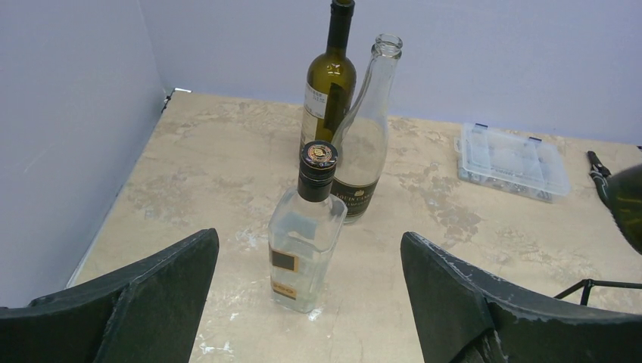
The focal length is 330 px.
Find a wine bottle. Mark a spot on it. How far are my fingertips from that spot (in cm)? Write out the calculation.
Where the fingertips would meet: at (308, 237), depth ≈ 14.8 cm
Wine bottle: at (331, 71), depth ≈ 46.2 cm
Ahead = object depth - fingertip depth = 46.2 - 14.8 = 31.4 cm
Right of the fingertips ≈ 1.6 cm
Down from the fingertips ≈ -18.3 cm
Straight-line distance = √(ahead² + right² + down²) = √(31.4² + 1.6² + (-18.3)²) = 36.4 cm
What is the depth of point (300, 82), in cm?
70.2
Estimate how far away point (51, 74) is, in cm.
41.2
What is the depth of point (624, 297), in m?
0.525
